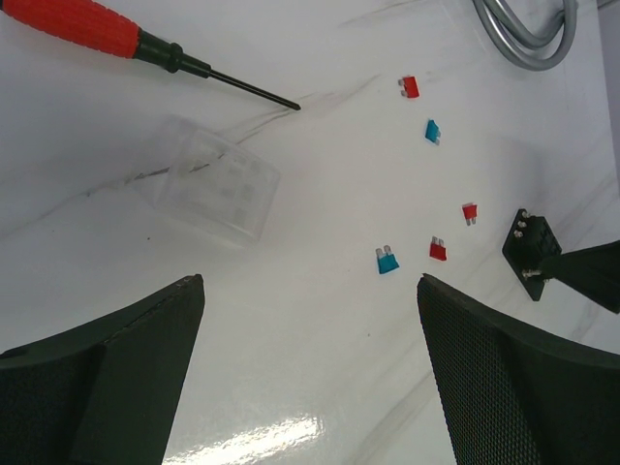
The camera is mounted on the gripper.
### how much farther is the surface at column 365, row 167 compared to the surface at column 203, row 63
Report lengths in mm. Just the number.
79

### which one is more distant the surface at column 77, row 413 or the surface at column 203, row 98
surface at column 203, row 98

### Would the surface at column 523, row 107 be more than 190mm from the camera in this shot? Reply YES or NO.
YES

